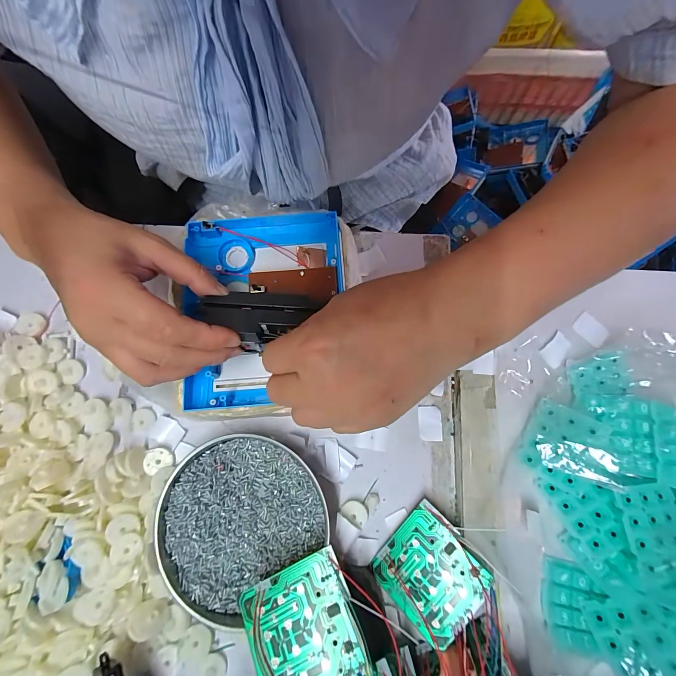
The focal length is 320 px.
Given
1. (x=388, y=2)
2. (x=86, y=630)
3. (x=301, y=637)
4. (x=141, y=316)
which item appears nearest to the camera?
(x=388, y=2)

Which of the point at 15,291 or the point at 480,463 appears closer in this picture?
the point at 480,463

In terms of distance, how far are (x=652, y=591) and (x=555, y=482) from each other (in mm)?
82

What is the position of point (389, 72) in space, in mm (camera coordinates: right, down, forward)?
(28, -145, 175)

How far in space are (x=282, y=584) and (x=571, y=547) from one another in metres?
0.221

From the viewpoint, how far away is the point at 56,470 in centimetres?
26.4

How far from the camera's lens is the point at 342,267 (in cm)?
27.5

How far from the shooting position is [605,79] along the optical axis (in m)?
0.694

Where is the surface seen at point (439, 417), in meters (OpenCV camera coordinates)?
(0.090, 0.071, 0.286)

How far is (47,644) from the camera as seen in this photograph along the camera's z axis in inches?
9.25

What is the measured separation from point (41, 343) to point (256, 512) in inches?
9.96

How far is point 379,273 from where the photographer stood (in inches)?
12.40

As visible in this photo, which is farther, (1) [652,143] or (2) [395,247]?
(2) [395,247]

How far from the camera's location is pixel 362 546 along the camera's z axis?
0.872 feet

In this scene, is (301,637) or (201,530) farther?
(201,530)

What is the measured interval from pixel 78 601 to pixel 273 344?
0.252 metres

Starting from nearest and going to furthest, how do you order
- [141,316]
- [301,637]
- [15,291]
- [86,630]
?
[141,316] < [301,637] < [86,630] < [15,291]

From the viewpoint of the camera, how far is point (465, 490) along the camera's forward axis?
10.45 inches

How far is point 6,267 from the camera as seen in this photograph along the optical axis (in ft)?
1.216

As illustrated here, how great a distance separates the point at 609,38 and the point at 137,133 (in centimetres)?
26.7

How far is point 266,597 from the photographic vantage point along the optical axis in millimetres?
226

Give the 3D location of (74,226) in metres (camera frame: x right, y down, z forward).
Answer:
(-0.163, -0.069, 0.198)

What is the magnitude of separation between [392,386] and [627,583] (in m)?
0.236
